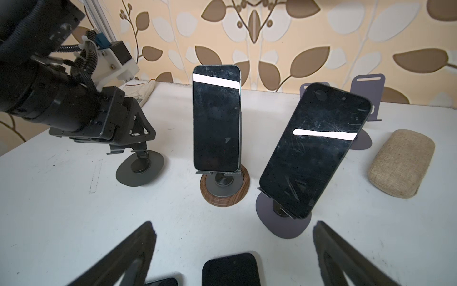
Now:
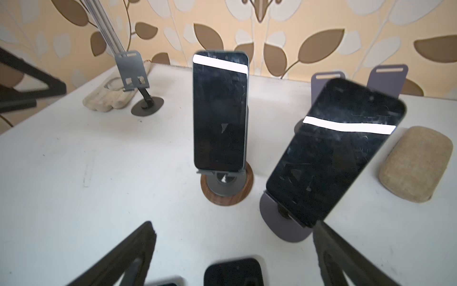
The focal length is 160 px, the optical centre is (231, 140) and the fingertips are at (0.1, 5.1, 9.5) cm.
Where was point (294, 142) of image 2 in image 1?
[282, 141]
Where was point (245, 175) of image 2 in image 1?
[241, 177]
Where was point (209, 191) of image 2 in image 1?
[208, 193]
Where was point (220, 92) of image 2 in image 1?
[216, 99]
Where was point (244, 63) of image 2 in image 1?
[237, 75]
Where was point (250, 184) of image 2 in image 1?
[246, 186]
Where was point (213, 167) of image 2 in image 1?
[211, 168]
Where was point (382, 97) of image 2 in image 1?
[352, 97]
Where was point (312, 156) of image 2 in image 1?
[298, 152]
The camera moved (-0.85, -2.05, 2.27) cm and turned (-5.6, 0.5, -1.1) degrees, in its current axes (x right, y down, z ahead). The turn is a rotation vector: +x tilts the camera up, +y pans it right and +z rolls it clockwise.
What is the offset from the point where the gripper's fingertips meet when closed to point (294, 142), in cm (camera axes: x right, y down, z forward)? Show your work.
Same point in image 1: (282, 141)
Lens distortion: small
Corrected for the turn = (282, 141) rotated by (5.6, -0.5, 1.1) degrees = (281, 126)
Disparity in y = 126 - 142 = -16 px
Pixels from centre = 126 - 140 = -14 px
Depth = (focal length * move down - pixels from centre * move ahead) / disparity = (160 * (-2.05) - (-14) * 2.27) / (-16) = (-328 - (-31.78)) / (-16) = -296.22 / (-16) = 18.5 cm
Right of the camera = (x - centre x) * depth / focal length = (294 - 231) * 18.5 / 160 = 7.3 cm
Down from the camera = (y - centre y) * depth / focal length = (142 - 140) * 18.5 / 160 = 0.2 cm
From the fingertips = (right, down, depth) - fingertips = (7.3, 0.2, 18.5) - (0.1, 5.1, 9.5) = (7.2, -4.9, 9.0) cm
Between the fingers? no
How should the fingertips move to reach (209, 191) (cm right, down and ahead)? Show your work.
Same point in image 1: (208, 193)
Lens distortion: small
Corrected for the turn = (208, 193) rotated by (5.6, -0.5, 1.1) degrees = (206, 176)
Disparity in y = 176 - 191 = -15 px
Pixels from centre = 176 - 140 = 36 px
Depth = (focal length * move down - pixels from centre * move ahead) / disparity = (160 * (-2.05) - 36 * 2.27) / (-15) = (-328 - 81.72) / (-15) = -409.72 / (-15) = 27.3 cm
Right of the camera ~ -3.9 cm
Down from the camera ~ 8.1 cm
From the fingertips = (right, down, depth) - fingertips = (-3.9, 8.1, 27.3) - (0.1, 5.1, 9.5) = (-4.0, 3.0, 17.8) cm
Between the fingers? no
